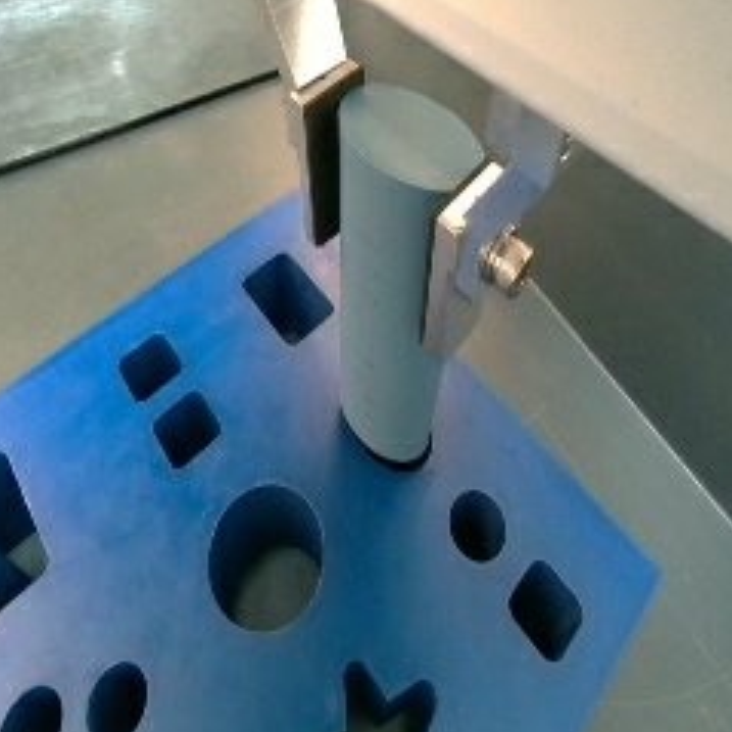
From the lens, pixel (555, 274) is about 30.8 cm away.
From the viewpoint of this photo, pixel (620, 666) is 21.6 cm away.
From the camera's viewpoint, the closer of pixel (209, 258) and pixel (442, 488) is pixel (442, 488).
